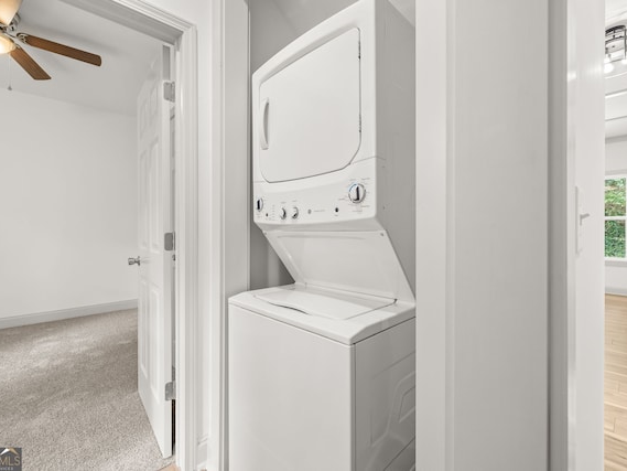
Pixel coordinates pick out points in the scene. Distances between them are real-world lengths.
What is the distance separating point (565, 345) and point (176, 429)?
162 cm

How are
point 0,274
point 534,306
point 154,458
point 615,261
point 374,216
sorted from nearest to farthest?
1. point 534,306
2. point 374,216
3. point 154,458
4. point 0,274
5. point 615,261

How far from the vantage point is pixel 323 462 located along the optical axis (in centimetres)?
85

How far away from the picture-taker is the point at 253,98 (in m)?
1.29

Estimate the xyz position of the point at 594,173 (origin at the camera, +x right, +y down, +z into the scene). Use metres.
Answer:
(0.87, -0.19, 0.96)

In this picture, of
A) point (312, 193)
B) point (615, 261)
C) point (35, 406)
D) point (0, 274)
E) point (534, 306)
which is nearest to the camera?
point (534, 306)

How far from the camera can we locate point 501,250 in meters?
0.46

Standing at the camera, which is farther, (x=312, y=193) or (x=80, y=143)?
(x=80, y=143)

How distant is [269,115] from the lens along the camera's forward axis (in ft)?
3.96

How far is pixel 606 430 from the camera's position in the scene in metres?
1.77

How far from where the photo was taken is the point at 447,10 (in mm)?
507

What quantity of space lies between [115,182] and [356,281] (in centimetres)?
419

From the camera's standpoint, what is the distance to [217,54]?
1.34m

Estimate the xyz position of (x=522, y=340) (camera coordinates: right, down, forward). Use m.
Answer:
(0.31, 0.15, 0.45)

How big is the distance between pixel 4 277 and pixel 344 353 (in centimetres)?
443

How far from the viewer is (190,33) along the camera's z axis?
53.0 inches

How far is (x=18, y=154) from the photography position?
3.39 m

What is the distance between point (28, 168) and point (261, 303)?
4084 millimetres

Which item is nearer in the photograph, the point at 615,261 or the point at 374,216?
the point at 374,216

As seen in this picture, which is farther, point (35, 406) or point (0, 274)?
point (0, 274)

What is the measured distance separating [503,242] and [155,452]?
6.24ft

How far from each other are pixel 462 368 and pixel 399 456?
679 mm

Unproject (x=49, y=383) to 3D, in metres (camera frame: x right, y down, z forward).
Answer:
(-1.98, 1.10, 2.17)
